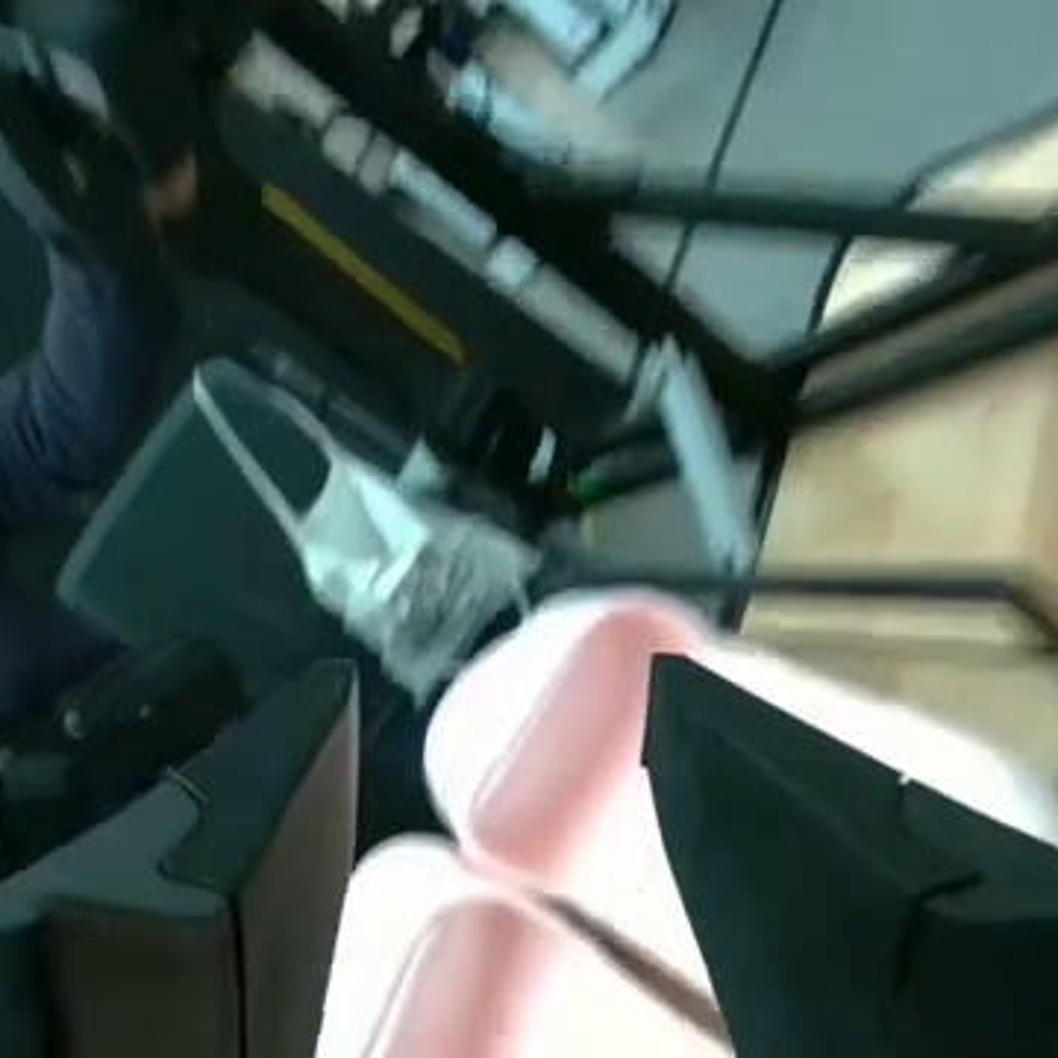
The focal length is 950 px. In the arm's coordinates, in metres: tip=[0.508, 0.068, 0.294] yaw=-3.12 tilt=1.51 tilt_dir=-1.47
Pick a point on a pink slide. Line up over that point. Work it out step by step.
Pink slide: pixel (595, 721)
Where the gripper would land: right of the picture
Offset right in the picture ≈ -0.060 m
Offset up in the picture ≈ 0.143 m
Picture right, in the arm's axes = (cos(yaw), sin(yaw)) = (cos(-3.12), sin(-3.12)) = (-1.000, -0.022)
Picture up, in the arm's axes = (-sin(yaw), cos(yaw)) = (0.022, -1.000)
Move = offset right * picture right + offset up * picture up = -0.060 * (-1.000, -0.022) + 0.143 * (0.022, -1.000) = (0.063, -0.142) m
New position = tip + move = (0.508, 0.068) + (0.063, -0.142) = (0.571, -0.074) m
Distance to move = sqrt(0.063^2 + (-0.142)^2) = 0.155 m
Lined up before moving (within 0.02 m)? 0.155 >= 0.02, so no
